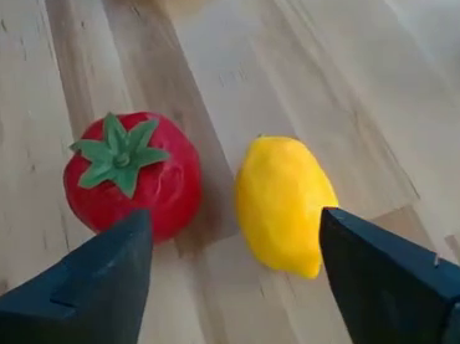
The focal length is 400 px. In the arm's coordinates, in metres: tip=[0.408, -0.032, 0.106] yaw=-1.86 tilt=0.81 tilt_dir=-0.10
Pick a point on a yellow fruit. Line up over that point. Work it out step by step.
Yellow fruit: pixel (285, 204)
Going straight down, the gripper lands at: (269, 279)
Gap right in the image: about 0.011 m
Gap up in the image: about 0.025 m
Image right, in the arm's axes = (cos(yaw), sin(yaw)) = (cos(-1.86), sin(-1.86)) = (-0.285, -0.958)
Image up, in the arm's axes = (-sin(yaw), cos(yaw)) = (0.958, -0.285)
Move = gap right * image right + gap up * image up = 0.011 * (-0.285, -0.958) + 0.025 * (0.958, -0.285) = (0.021, -0.018) m
Target = tip + move = (0.408, -0.032) + (0.021, -0.018) = (0.429, -0.050) m
Distance to move = sqrt(0.021^2 + (-0.018)^2) = 0.028 m
Already lined up (within 0.02 m)? 0.028 >= 0.02, so no
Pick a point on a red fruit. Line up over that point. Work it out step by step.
Red fruit: pixel (134, 174)
Going straight down, the gripper lands at: (269, 279)
Gap right in the image: about -0.052 m
Gap up in the image: about 0.037 m
Image right, in the arm's axes = (cos(yaw), sin(yaw)) = (cos(-1.86), sin(-1.86)) = (-0.285, -0.958)
Image up, in the arm's axes = (-sin(yaw), cos(yaw)) = (0.958, -0.285)
Move = gap right * image right + gap up * image up = -0.052 * (-0.285, -0.958) + 0.037 * (0.958, -0.285) = (0.050, 0.039) m
Target = tip + move = (0.408, -0.032) + (0.050, 0.039) = (0.458, 0.007) m
Distance to move = sqrt(0.050^2 + 0.039^2) = 0.063 m
Already lined up (within 0.02 m)? 0.063 >= 0.02, so no
